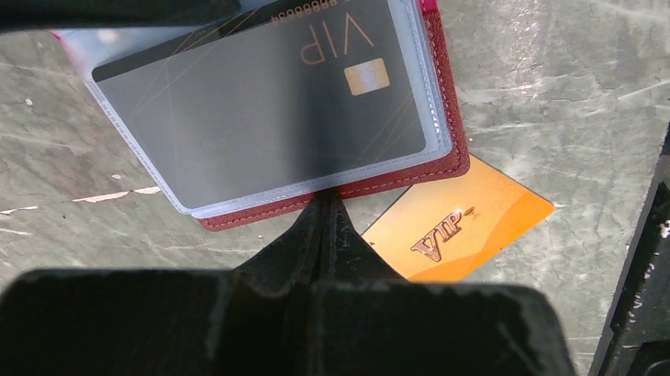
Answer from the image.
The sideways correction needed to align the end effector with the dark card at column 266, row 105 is 1.6 cm left.
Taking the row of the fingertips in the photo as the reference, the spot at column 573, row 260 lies below it.
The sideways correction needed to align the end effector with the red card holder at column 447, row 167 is 4.1 cm right.
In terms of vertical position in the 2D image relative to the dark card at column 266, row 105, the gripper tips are further down.
